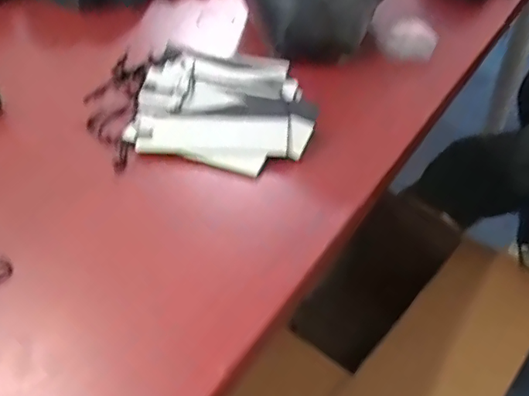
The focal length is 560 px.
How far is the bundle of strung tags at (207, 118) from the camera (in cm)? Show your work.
Endpoints: (139, 91), (314, 129)
Physical size: about 16.5 cm
Apparent size = sqrt((314 - 139)^2 + (129 - 91)^2) = 179 px
Distance from the camera = focal length * physical size / apparent size = 560 * 16.5 / 179 = 51.6 cm
